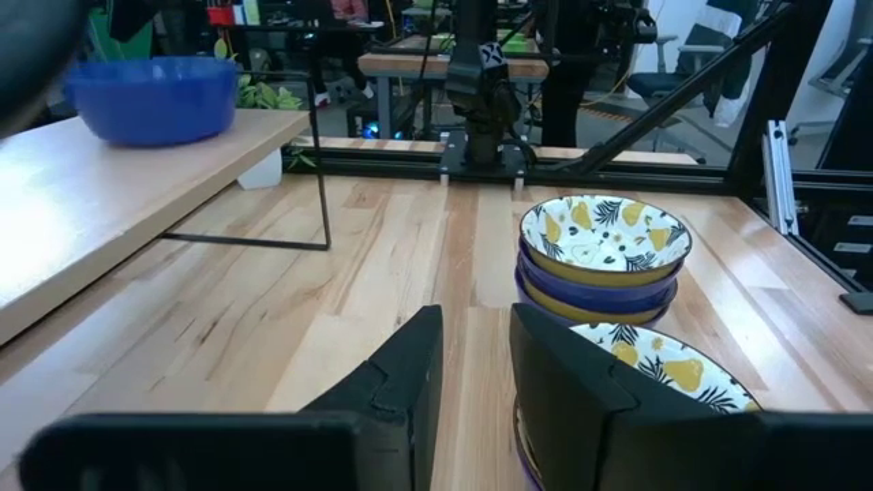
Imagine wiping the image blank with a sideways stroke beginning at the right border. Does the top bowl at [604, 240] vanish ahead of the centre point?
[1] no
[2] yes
2
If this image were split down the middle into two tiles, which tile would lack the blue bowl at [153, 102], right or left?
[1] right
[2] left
1
